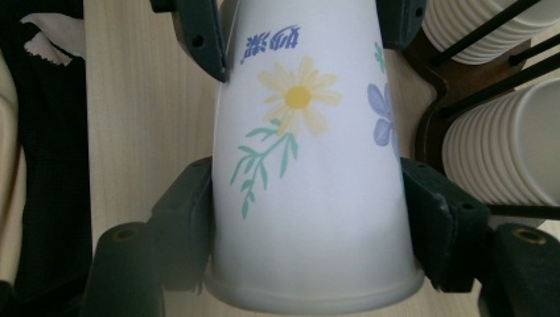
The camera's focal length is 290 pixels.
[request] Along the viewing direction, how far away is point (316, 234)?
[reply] Looks like 56 mm.
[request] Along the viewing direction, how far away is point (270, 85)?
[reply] Looks like 62 mm.
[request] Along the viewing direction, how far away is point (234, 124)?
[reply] Looks like 65 mm.
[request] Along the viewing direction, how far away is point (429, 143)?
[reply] Looks like 190 mm.
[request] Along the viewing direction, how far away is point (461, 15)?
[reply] Looks like 174 mm.
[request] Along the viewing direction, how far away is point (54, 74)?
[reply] Looks like 239 mm.
